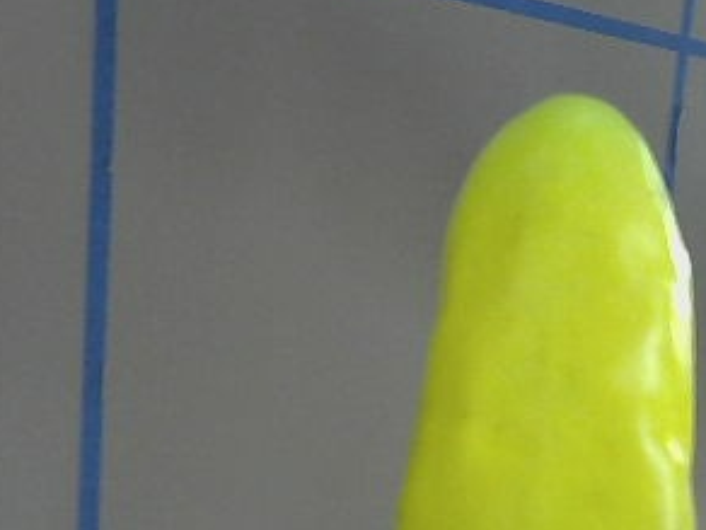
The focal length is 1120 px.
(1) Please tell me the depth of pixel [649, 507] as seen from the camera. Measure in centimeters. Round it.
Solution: 15 centimeters
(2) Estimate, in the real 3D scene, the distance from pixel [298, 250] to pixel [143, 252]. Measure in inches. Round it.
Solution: 3 inches
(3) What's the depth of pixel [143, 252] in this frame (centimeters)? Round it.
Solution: 50 centimeters
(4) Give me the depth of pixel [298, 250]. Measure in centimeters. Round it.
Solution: 55 centimeters
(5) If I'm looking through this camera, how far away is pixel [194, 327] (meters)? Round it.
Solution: 0.52 meters
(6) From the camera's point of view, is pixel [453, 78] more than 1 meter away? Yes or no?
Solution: No
